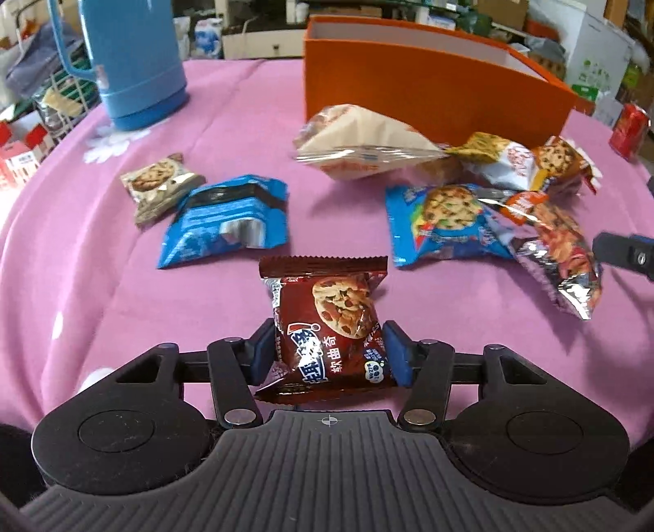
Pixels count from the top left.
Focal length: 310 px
[INFO] distance from camera to the spot at <573, 143>: 34 cm.
[INFO] 3D distance between the spot at <174, 355> and the spot at <253, 132>: 27 cm.
[INFO] viewer distance to the spot at <364, 161>: 19 cm.
